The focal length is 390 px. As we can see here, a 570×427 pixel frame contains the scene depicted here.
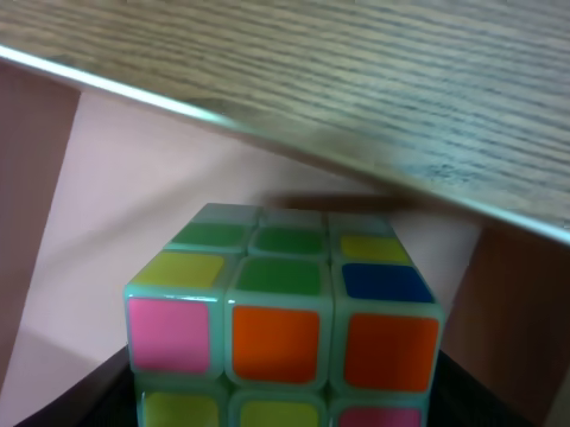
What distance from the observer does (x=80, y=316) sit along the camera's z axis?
18.7cm

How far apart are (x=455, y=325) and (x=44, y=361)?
0.643 feet

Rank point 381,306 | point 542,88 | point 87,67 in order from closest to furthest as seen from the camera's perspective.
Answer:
1. point 381,306
2. point 542,88
3. point 87,67

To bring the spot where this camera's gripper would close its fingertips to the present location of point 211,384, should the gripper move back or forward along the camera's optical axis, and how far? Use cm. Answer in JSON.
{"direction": "back", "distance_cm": 2.5}

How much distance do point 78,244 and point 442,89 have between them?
0.582 ft

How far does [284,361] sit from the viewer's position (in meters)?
0.067

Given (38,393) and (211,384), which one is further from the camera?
(38,393)

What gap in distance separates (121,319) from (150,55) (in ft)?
0.411

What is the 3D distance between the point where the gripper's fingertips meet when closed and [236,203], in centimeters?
8.6

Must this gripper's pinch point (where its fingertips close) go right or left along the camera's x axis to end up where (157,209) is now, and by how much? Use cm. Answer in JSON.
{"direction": "left", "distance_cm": 5.6}

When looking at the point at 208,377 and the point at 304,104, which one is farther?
the point at 304,104

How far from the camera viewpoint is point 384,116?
0.513 ft

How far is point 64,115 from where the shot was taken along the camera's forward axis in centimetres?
17.3

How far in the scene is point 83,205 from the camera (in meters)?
0.183

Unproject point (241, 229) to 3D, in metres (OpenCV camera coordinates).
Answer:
(-0.011, 0.004, 0.094)

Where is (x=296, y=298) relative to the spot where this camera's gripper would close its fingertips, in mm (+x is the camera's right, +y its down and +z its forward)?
(4, -20, -30)

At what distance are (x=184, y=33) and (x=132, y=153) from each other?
5.9 cm

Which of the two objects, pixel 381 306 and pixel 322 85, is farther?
pixel 322 85

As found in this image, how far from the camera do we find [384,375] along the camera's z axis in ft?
0.219

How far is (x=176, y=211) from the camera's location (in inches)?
6.88

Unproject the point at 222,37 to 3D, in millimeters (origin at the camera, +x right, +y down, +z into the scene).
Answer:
(-27, -77, 167)

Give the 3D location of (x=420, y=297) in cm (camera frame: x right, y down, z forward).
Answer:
(2.3, 1.4, 6.6)

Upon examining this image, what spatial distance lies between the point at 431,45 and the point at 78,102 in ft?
0.520

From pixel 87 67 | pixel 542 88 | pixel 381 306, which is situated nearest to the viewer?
pixel 381 306

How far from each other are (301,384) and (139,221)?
134mm

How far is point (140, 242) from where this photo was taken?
17.9cm

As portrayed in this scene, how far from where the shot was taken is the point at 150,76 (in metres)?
0.174
